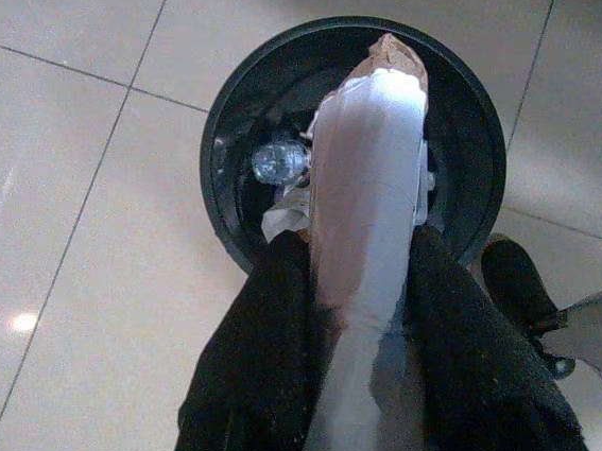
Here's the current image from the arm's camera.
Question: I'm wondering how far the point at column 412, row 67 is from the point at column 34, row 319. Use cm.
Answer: 68.5

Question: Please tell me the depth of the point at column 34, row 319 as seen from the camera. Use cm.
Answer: 61.7

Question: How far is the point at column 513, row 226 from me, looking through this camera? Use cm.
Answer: 57.8

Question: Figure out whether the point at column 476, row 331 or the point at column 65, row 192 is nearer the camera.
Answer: point at column 476, row 331

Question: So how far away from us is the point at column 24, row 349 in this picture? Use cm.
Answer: 61.5

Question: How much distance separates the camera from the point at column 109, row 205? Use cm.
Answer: 62.0

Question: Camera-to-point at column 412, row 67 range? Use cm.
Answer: 8.5

